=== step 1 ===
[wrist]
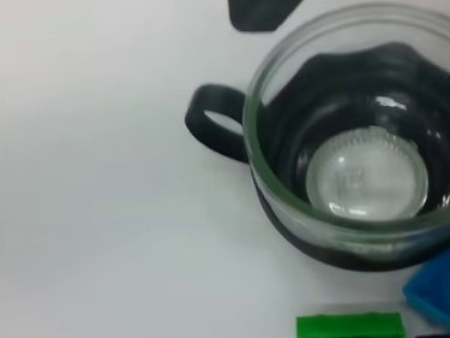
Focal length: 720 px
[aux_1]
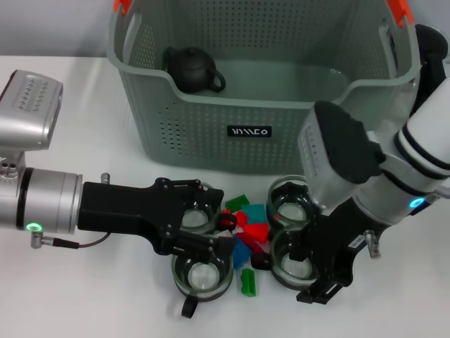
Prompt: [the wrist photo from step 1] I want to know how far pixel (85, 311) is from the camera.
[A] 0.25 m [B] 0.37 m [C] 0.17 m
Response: A

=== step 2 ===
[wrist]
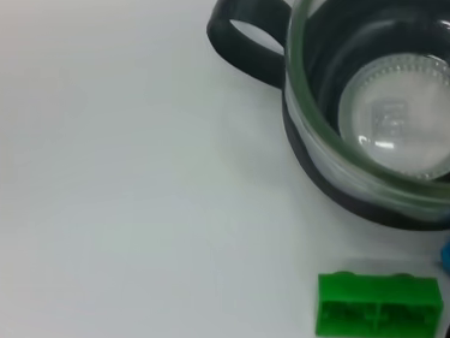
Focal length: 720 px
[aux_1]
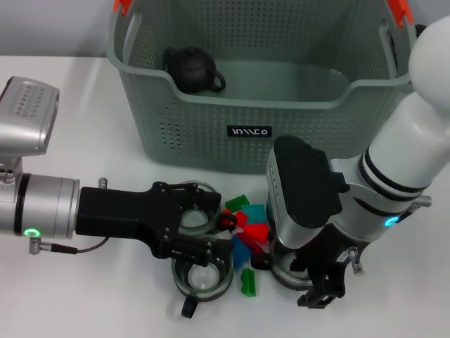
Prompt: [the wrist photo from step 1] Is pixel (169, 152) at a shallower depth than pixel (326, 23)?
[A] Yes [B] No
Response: B

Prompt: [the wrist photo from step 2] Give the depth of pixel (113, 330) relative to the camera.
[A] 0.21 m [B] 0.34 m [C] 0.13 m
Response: A

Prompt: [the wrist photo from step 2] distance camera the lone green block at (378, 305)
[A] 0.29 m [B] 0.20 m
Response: B

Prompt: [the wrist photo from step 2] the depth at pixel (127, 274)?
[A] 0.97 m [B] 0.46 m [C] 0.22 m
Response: C

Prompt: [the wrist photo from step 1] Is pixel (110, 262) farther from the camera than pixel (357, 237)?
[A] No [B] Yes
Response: B

